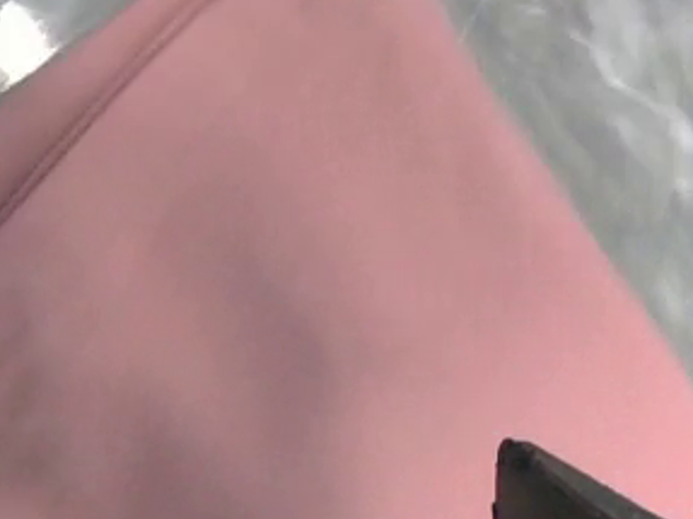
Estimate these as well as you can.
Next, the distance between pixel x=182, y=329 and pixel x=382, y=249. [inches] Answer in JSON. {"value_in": 2.1}
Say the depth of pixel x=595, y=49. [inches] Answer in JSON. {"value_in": 9.6}
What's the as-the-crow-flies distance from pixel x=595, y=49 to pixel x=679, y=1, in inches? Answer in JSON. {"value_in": 1.0}
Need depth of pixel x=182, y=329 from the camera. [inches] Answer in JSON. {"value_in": 8.5}
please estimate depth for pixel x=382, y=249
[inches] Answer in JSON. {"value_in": 9.1}
